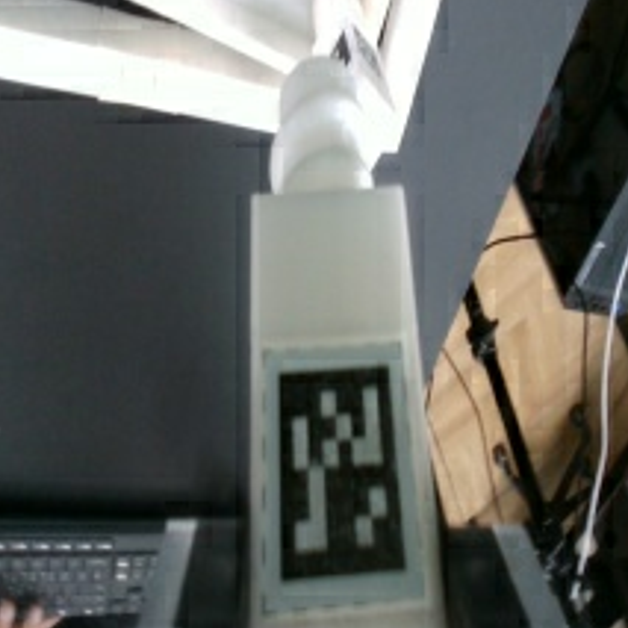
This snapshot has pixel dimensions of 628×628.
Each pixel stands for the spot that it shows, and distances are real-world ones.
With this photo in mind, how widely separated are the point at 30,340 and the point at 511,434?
56.7cm

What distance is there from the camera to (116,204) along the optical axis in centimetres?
37.7

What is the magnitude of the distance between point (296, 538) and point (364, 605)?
12mm

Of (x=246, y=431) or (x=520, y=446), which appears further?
(x=520, y=446)

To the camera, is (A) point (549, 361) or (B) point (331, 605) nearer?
(B) point (331, 605)

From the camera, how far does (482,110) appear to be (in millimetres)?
413

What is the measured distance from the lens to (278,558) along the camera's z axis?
7.4 cm

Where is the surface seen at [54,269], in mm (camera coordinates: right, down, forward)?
(-218, -21, 392)

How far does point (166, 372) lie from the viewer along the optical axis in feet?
1.547

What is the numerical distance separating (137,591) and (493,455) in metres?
1.969

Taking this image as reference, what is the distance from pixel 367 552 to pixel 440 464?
2235 mm

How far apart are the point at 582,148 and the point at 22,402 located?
1.064 m

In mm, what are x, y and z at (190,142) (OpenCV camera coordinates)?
(-98, -76, 368)

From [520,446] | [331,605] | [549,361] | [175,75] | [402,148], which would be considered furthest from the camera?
[549,361]

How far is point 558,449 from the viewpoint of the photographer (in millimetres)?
2490

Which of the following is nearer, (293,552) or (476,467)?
(293,552)

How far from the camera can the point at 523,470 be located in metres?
0.612

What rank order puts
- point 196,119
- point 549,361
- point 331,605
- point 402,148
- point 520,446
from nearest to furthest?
point 331,605, point 196,119, point 402,148, point 520,446, point 549,361

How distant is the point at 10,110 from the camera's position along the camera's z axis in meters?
0.328

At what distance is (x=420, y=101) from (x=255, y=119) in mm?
148

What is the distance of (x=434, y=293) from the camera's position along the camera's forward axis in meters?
0.506

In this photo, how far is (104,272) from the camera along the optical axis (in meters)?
0.403

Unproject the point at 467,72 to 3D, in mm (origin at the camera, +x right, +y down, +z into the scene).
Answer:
(129, -114, 393)
